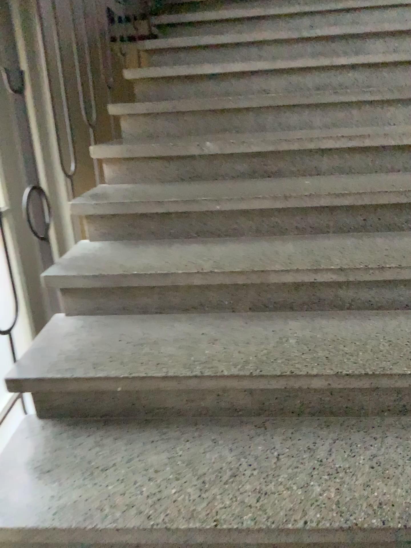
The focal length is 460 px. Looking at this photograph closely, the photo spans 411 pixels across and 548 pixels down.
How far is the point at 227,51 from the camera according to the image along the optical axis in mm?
2664

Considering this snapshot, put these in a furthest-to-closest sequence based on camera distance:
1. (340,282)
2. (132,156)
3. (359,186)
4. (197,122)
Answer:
1. (197,122)
2. (132,156)
3. (359,186)
4. (340,282)

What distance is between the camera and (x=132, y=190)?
180cm

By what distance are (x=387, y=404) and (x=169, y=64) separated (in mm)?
2179

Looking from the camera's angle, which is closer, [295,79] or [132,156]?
[132,156]

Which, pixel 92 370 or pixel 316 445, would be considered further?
pixel 92 370

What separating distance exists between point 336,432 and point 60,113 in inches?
81.9

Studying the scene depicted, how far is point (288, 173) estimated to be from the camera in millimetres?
1869

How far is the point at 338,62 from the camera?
7.66ft

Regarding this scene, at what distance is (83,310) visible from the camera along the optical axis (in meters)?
1.49

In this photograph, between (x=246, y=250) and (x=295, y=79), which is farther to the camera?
(x=295, y=79)

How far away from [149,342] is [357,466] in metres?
0.63

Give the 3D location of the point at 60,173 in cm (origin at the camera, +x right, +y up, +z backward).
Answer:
(-73, 48, -231)

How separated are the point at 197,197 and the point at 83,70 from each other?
1.56 metres

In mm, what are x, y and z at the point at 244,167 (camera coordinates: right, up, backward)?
(164, 420, -1899)

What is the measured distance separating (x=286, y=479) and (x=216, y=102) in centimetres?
165

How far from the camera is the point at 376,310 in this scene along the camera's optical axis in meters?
1.43

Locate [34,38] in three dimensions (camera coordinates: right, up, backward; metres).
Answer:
(-0.81, 1.10, -2.18)

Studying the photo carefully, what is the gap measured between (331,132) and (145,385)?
1334 millimetres

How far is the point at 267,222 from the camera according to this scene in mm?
1662

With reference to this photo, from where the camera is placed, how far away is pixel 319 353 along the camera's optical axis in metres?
1.22

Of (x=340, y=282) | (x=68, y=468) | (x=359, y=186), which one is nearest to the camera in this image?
(x=68, y=468)

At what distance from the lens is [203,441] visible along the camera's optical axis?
1.17m
